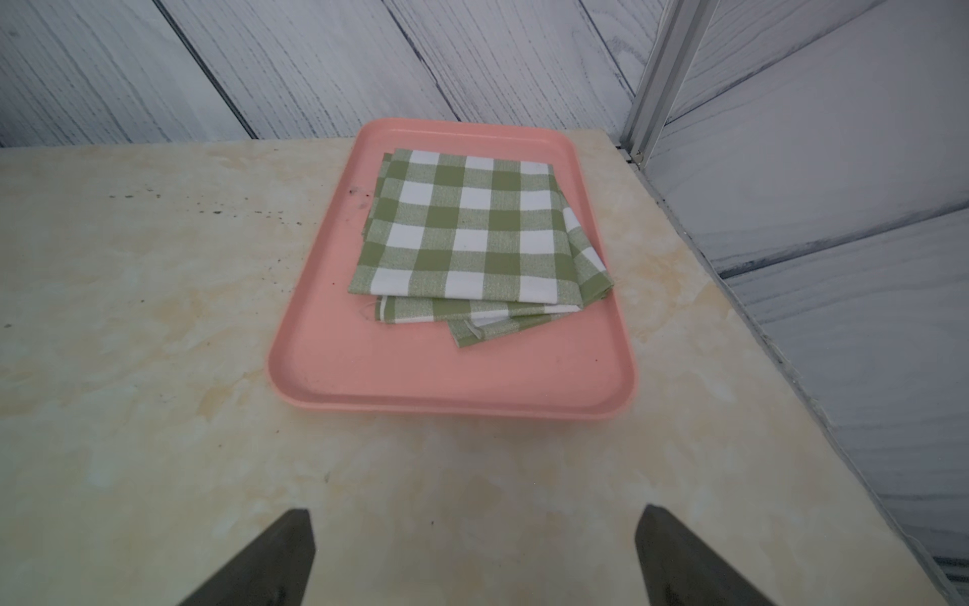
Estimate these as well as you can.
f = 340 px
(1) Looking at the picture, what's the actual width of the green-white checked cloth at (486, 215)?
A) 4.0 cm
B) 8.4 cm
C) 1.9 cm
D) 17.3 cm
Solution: D
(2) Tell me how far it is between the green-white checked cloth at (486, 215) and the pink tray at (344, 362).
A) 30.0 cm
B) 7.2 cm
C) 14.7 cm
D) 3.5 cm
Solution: C
